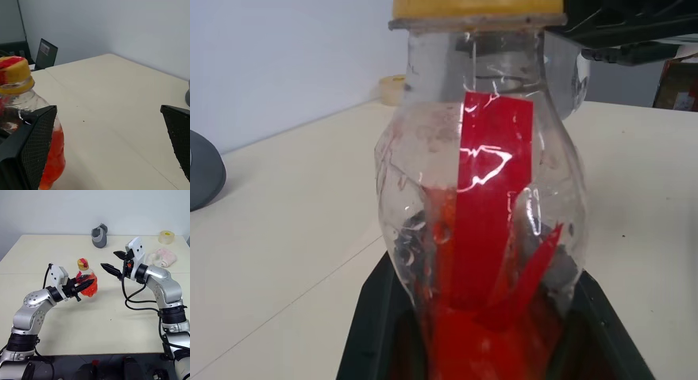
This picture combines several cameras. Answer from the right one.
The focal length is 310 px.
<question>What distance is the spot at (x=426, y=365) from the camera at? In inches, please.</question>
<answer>roughly 2.5 inches</answer>
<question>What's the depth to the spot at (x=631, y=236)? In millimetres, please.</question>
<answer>roughly 281 millimetres</answer>
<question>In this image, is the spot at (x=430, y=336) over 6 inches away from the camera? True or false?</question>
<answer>false</answer>
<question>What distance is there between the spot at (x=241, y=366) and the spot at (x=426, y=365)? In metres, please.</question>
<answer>roughly 0.209 metres</answer>
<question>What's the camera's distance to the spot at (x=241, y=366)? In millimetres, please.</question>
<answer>roughly 205 millimetres</answer>
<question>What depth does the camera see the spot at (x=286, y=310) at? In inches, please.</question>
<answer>roughly 9.5 inches</answer>
